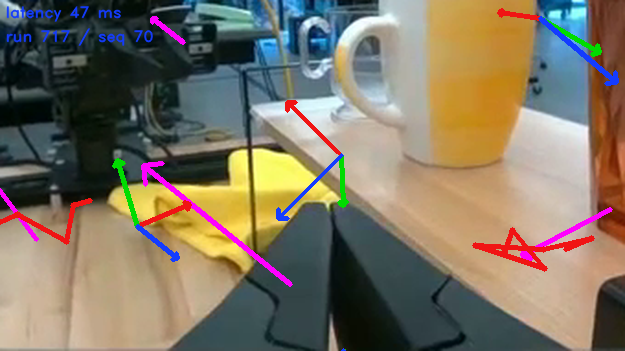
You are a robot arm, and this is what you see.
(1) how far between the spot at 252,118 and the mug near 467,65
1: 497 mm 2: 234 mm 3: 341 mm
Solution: 2
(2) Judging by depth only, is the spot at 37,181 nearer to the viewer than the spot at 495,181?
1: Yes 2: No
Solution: 2
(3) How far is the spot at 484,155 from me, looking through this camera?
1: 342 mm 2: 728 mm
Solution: 1
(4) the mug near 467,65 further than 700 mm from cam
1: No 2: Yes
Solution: 1
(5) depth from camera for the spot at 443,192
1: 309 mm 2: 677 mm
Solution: 1
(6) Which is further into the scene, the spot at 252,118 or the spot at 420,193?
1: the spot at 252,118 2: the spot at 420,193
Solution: 1
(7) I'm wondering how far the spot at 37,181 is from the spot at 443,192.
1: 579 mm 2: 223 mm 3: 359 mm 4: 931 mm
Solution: 1
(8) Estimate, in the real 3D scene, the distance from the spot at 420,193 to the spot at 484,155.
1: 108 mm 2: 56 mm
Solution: 2
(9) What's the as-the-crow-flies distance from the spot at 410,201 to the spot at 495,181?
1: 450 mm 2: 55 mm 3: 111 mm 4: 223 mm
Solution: 2
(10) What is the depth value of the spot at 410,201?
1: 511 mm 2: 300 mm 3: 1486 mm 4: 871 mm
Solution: 2
